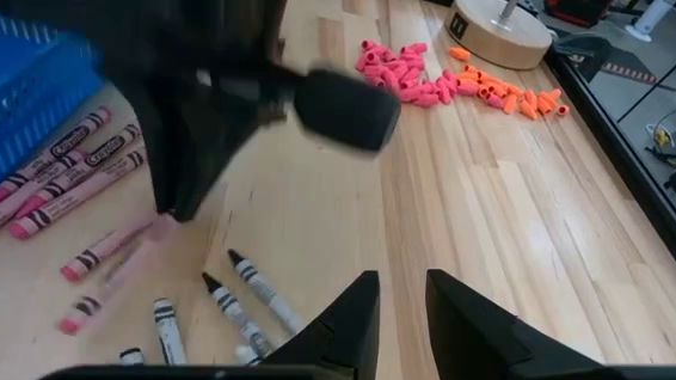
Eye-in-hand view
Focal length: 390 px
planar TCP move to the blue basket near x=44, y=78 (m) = 0.188 to the left / 0.053 up
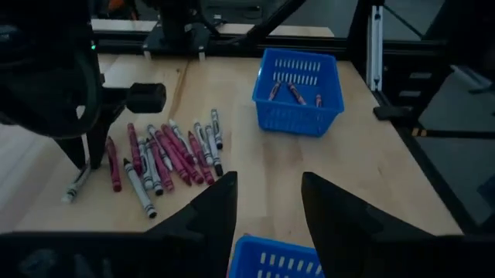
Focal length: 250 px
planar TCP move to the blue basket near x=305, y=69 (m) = 0.082 to the right / 0.026 up
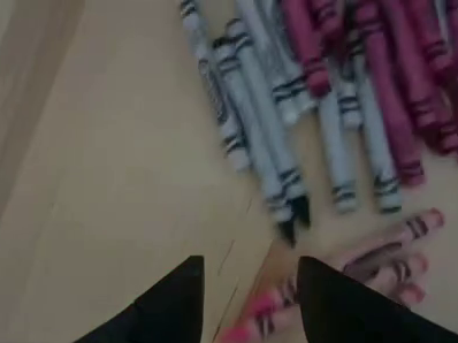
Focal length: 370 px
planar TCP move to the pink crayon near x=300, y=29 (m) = 0.022 to the right / 0.073 up
